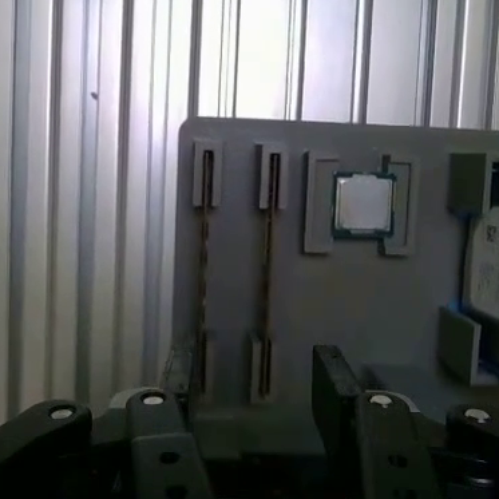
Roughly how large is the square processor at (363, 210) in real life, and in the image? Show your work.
Real size ≈ 3.7 cm
Opposite edges: (363, 173), (363, 237)
Size in the image = 237 − 173 = 64 px
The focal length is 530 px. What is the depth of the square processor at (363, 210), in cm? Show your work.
Distance from the camera = focal length × real size / size in the image = 530 × 3.7 / 64 = 30.6 cm
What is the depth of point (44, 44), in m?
0.30
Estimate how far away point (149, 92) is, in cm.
30.6
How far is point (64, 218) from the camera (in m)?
0.31
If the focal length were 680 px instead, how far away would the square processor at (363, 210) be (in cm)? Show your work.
Distance from the camera = focal length × real size / size in the image = 680 × 3.7 / 64 = 39.3 cm
